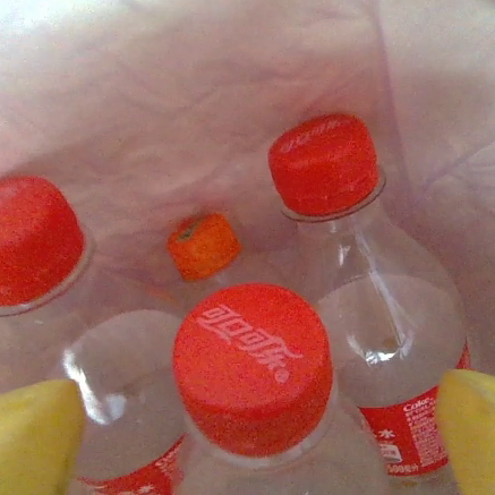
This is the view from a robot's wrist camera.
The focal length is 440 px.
Q: If a tape measure were stretched from the red cap seen at (252, 359) to the red-capped bottle seen at (385, 297), which way would it unroll in the image, left or right?
A: Right
Q: If a push sent the red-capped bottle seen at (385, 297) sliding toward the red cap seen at (252, 359), which direction would it head from the camera's viewpoint, left or right?
A: Left
